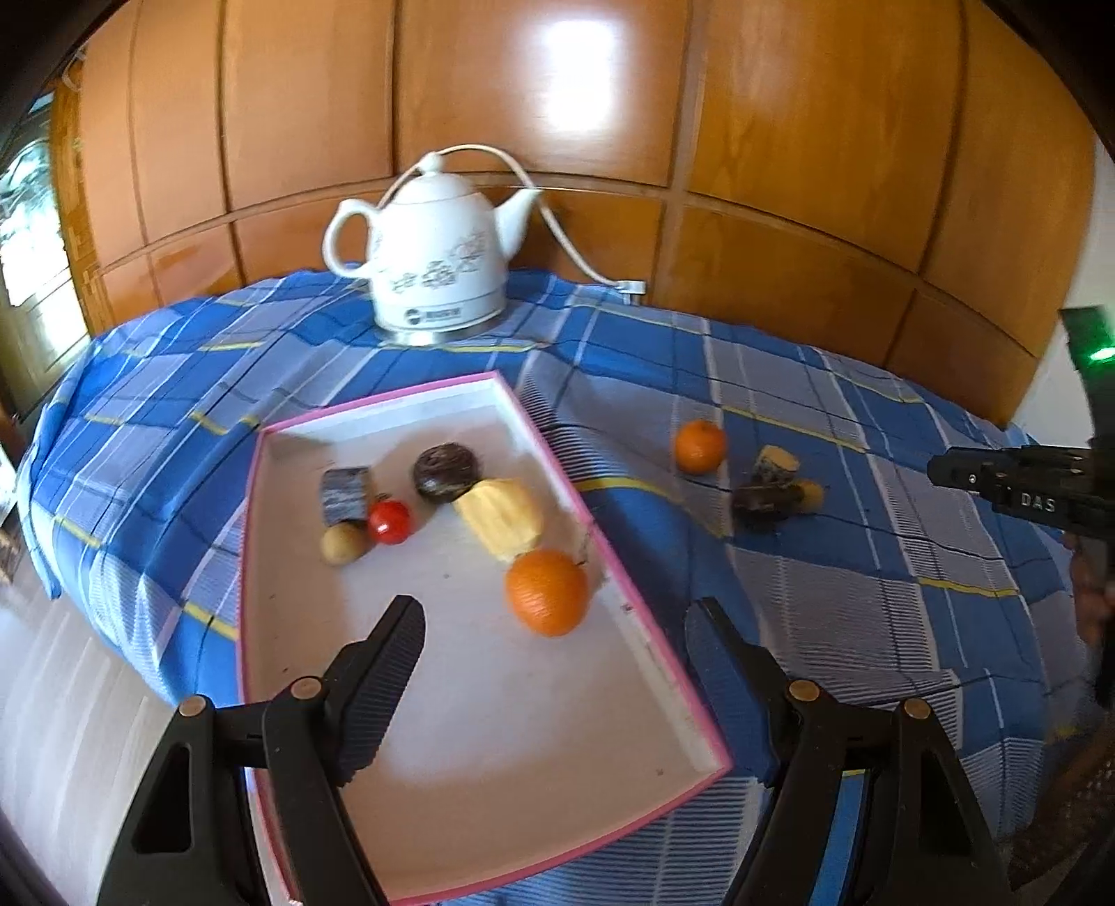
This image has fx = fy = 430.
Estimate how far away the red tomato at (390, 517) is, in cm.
23.8
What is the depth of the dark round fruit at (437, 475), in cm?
25.6
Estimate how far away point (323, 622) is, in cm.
19.6
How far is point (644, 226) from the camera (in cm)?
47.3
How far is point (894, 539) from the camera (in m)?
0.270
